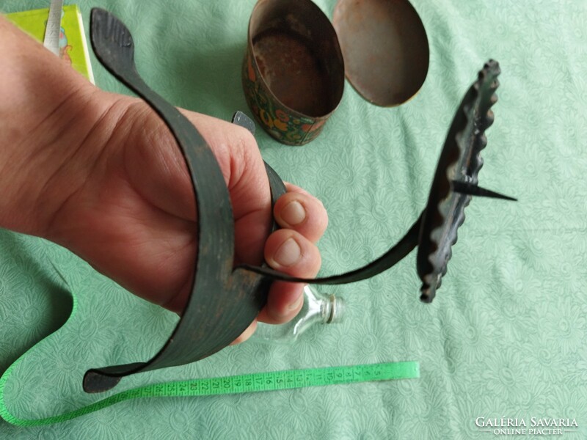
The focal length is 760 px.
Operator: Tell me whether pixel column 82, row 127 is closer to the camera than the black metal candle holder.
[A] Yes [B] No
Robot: [B] No
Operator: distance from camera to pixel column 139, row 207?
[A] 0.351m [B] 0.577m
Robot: [B] 0.577m
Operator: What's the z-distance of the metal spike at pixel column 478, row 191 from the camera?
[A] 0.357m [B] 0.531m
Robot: [A] 0.357m
